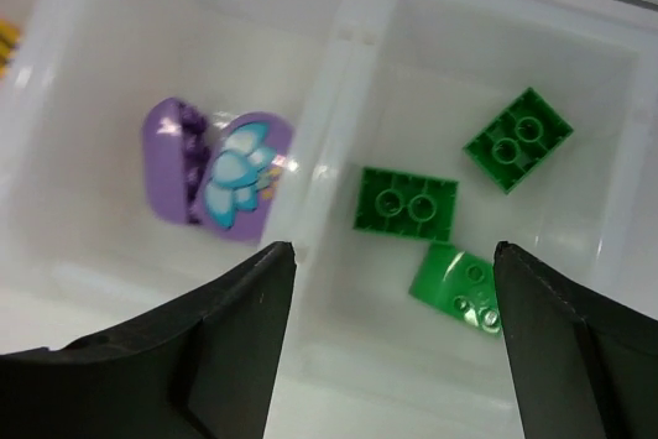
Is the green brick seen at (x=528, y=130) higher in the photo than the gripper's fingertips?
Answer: yes
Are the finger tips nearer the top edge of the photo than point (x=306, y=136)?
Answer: no
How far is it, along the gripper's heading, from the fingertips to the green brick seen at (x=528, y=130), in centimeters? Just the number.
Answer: 10.2
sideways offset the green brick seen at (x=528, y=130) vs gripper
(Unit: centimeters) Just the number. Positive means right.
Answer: +6.9
